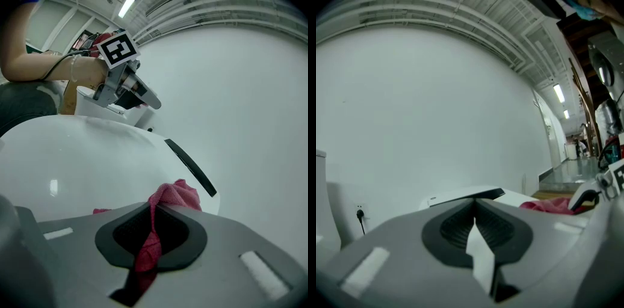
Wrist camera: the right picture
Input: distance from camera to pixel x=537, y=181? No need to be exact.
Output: 103 cm
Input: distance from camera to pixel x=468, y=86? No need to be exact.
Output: 68 cm
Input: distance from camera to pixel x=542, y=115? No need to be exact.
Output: 167 cm
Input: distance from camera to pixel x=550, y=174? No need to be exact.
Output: 138 cm
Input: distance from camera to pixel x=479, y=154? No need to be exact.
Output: 62 cm
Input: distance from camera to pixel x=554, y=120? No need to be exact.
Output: 261 cm
